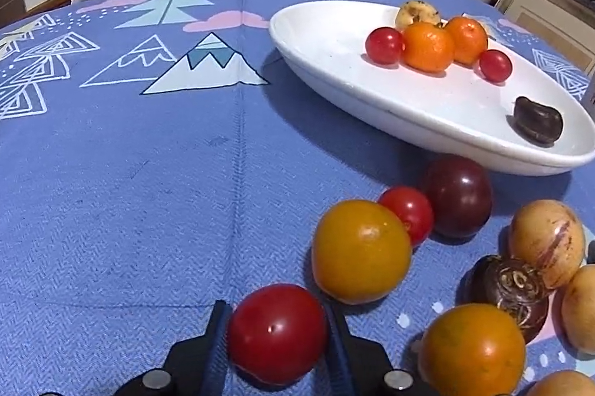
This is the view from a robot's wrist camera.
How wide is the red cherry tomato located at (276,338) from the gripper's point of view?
Probably around 0.029 meters.
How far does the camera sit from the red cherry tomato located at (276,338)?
About 0.099 meters from the camera.
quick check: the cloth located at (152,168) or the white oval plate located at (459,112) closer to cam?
The nearer one is the cloth.
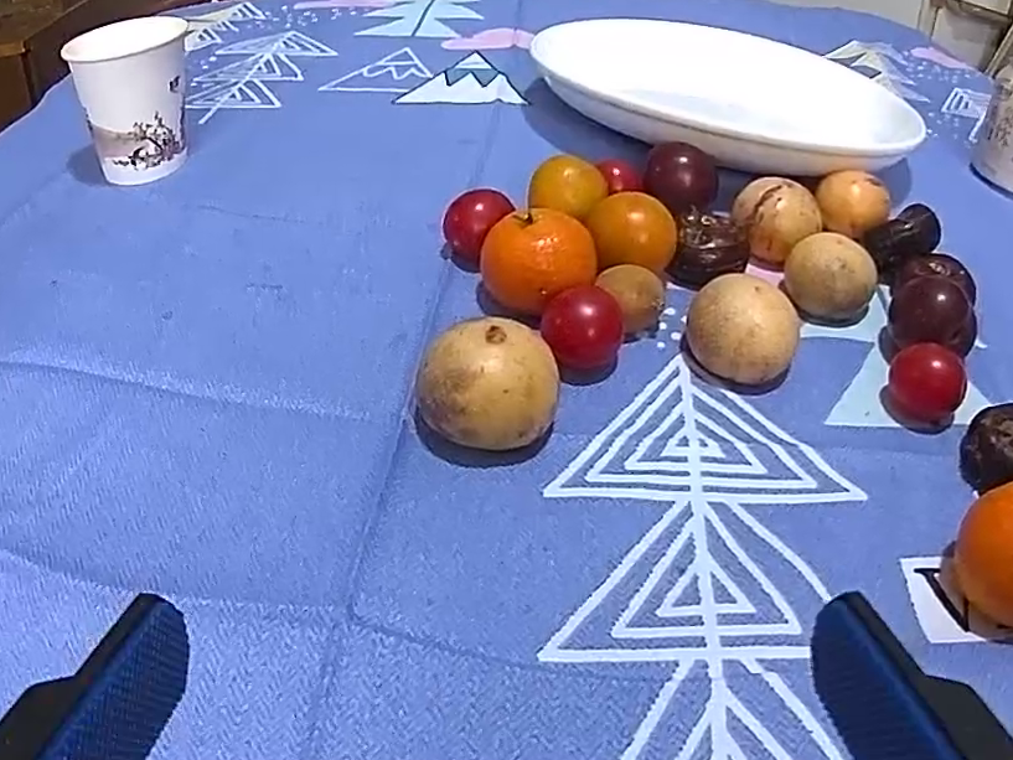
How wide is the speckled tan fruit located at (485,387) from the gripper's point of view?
Probably around 0.045 meters.
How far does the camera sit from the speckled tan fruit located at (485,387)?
About 0.233 meters from the camera.
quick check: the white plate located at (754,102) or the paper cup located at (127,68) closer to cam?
The nearer one is the paper cup.
